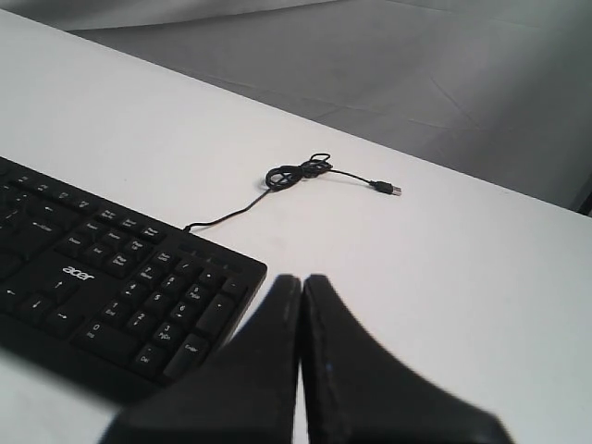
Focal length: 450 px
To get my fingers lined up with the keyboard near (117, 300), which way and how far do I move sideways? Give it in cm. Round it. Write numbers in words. twelve centimetres left
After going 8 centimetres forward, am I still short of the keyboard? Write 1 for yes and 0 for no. 1
